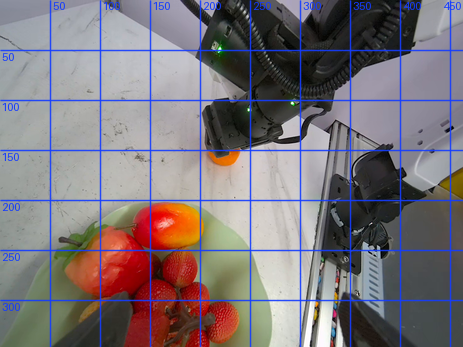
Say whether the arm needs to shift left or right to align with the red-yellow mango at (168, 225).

left

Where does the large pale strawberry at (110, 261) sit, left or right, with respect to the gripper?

left

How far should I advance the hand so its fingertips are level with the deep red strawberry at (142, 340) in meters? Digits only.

0.033

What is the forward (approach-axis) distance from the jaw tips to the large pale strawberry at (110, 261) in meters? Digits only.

0.078

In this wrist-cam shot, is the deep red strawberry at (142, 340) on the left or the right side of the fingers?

left

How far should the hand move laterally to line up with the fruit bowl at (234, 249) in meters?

left 0.001

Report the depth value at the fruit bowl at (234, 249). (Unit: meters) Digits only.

0.262

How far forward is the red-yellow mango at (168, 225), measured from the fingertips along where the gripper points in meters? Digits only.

0.111

